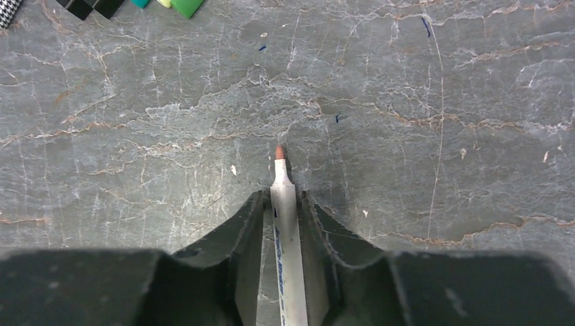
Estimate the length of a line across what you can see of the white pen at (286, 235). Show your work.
Real size ≈ 1.3 cm
Opposite edges: (273, 237), (299, 235)
Apparent size = √((299 − 273)² + (237 − 235)²) = 26 px
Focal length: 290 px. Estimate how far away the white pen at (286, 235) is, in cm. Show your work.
Distance from the camera = focal length × real size ÷ apparent size = 290 × 1.3 ÷ 26 = 14.5 cm
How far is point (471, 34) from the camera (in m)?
0.15
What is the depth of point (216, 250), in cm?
7.6
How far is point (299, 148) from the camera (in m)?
0.15
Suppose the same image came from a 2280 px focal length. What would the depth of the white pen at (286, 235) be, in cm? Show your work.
Distance from the camera = focal length × real size ÷ apparent size = 2280 × 1.3 ÷ 26 = 114.0 cm
